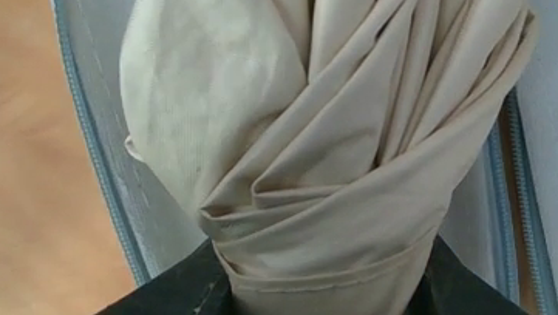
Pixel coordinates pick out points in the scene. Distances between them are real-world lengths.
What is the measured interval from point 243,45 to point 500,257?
0.10 m

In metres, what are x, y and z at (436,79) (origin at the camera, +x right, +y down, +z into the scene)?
(0.023, -0.012, 0.095)

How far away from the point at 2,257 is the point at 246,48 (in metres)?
0.15

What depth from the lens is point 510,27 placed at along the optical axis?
0.10 meters

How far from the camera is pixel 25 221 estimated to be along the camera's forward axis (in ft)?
0.69

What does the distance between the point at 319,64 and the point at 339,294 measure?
34 mm

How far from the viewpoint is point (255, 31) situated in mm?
92

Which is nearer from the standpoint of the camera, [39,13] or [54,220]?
[39,13]

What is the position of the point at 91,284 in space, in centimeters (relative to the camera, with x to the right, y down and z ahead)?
(-5.5, 3.8, 21.0)

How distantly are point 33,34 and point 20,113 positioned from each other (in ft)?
0.08

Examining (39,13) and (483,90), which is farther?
(39,13)

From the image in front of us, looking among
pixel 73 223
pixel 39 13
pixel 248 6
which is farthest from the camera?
pixel 73 223

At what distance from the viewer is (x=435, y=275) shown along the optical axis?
0.324 feet

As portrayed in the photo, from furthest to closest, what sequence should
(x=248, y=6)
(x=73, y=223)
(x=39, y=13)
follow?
(x=73, y=223) > (x=39, y=13) > (x=248, y=6)

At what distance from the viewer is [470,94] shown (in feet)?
0.33

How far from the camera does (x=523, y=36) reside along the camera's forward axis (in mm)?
104

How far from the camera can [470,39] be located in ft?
0.31

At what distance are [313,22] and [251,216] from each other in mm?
29

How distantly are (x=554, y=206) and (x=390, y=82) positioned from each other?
0.08 metres

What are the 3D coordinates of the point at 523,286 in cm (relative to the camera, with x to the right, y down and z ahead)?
(6.3, 3.3, 16.4)

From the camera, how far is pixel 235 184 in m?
0.10

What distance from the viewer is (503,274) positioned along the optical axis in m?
0.17
